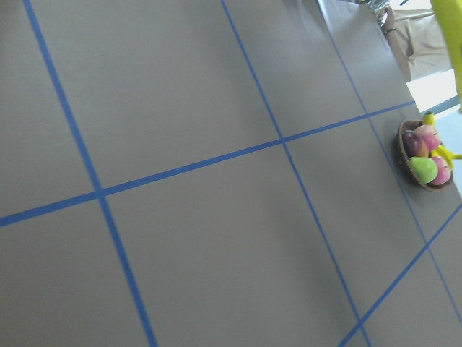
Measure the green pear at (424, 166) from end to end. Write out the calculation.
Physical size ≈ 7.4 cm
Opposite edges: (418, 157), (433, 179)
Apparent size = √((433 − 418)² + (179 − 157)²) = 27 px
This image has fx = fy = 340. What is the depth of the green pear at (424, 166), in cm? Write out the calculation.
Depth = focal length × physical size / apparent size = 340 × 7.4 / 27 = 93.2 cm
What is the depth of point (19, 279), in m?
0.362
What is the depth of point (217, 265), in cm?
51.2
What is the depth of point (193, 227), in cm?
50.9
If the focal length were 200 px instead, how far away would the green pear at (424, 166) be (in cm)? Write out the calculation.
Depth = focal length × physical size / apparent size = 200 × 7.4 / 27 = 54.8 cm
